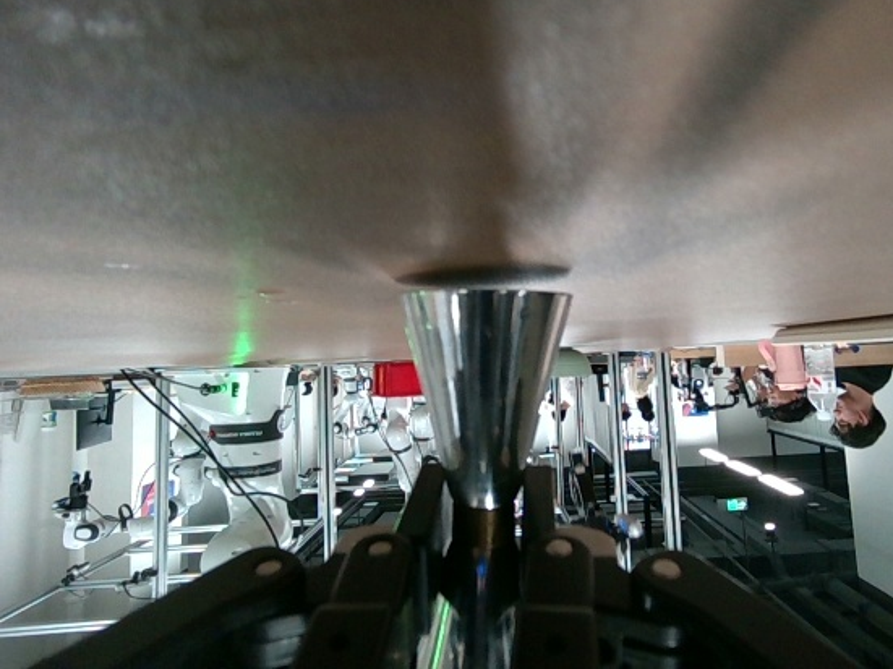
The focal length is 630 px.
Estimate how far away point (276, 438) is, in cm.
118.5
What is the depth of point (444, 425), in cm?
13.3
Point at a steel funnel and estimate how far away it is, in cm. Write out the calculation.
Pixel: (483, 345)
Endpoints: (487, 290), (487, 509)
Size in pixels = 509 - 290 = 219 px
Real size ~ 4.6 cm
Depth = focal length * real size / size in pixels = 630 * 4.6 / 219 = 13.2 cm
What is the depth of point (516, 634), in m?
0.09
